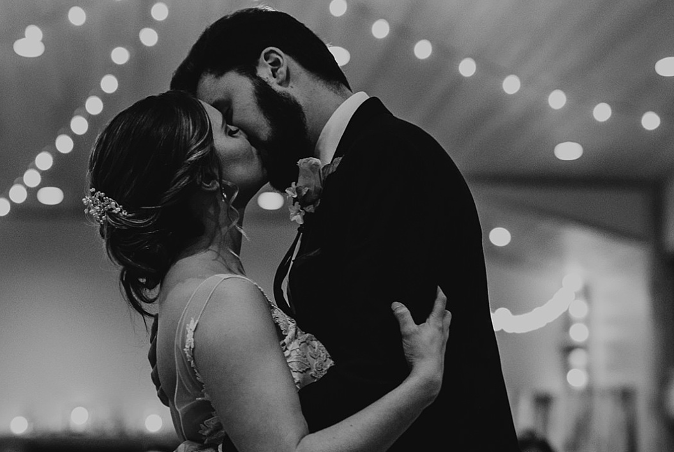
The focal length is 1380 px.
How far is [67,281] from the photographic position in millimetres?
11796

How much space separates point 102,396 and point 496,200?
12.2 feet

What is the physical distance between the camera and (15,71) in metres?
7.67

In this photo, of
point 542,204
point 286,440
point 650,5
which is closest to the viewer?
point 286,440

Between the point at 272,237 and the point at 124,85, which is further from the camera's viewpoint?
the point at 272,237

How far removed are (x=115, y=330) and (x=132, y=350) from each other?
88cm

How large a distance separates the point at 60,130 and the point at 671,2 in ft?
13.7

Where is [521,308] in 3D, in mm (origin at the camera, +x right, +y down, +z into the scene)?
(1575, 697, 11898)

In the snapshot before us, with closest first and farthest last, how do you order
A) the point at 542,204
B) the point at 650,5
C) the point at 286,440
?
the point at 286,440, the point at 650,5, the point at 542,204

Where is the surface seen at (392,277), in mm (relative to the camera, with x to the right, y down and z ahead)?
(60, 55, 1504)

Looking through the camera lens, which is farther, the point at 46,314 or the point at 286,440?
the point at 46,314

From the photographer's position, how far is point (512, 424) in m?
1.58

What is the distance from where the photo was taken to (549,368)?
11.9 metres

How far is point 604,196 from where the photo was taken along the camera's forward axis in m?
11.3

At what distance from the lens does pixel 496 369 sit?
1.60 metres

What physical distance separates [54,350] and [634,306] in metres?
4.88

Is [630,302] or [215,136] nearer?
[215,136]

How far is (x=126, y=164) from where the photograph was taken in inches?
65.5

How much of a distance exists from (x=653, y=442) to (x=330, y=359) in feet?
33.2

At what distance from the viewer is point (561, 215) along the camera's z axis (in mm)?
11057

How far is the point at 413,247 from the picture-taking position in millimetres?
1512

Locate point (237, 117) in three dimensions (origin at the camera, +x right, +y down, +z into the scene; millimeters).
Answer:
(-123, -135, 1707)

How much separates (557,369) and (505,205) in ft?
5.75
